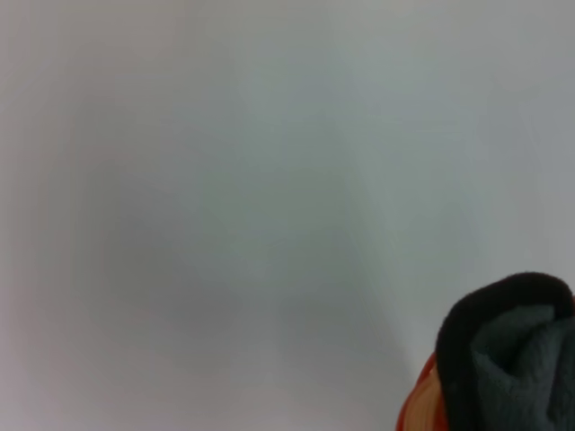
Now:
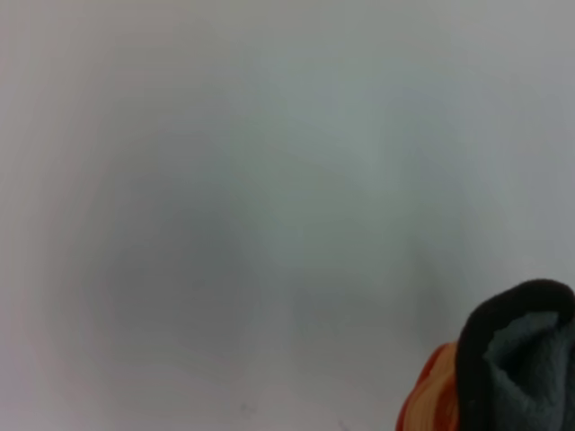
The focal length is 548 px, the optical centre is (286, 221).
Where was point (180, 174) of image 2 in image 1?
[108, 223]
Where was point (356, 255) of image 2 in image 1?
[286, 288]
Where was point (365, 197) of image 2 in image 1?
[292, 232]
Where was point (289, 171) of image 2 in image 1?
[216, 212]
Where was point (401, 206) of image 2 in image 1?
[327, 238]
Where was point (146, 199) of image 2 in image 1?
[77, 249]
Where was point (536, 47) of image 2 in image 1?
[450, 77]
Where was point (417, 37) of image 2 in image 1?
[333, 76]
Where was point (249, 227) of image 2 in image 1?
[179, 269]
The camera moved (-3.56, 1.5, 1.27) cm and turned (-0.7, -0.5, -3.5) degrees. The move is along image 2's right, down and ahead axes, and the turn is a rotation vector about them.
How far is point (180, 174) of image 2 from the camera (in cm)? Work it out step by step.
In image 1: (108, 223)
Lens distortion: small
With the camera's turn undone = (108, 223) rotated by (0.7, 0.5, 3.5) degrees = (114, 206)
Shift in x = 114 - 180 = -66 px
Pixels from centre = 114 - 286 = -172 px
Depth = (focal length * move right - pixels from centre * move ahead) / shift = (548 * (-3.56) - (-172) * 1.27) / (-66) = (-1950.88 - (-218.44)) / (-66) = -1732.44 / (-66) = 26.2 cm
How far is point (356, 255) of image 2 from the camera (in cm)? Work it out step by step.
In image 1: (286, 288)
Lens distortion: small
With the camera's turn undone = (286, 288) rotated by (0.7, 0.5, 3.5) degrees = (287, 281)
Shift in x = 287 - 356 = -69 px
Pixels from centre = 287 - 286 = 1 px
Depth = (focal length * move right - pixels from centre * move ahead) / shift = (548 * (-3.56) - 1 * 1.27) / (-69) = (-1950.88 - 1.27) / (-69) = -1952.15 / (-69) = 28.3 cm
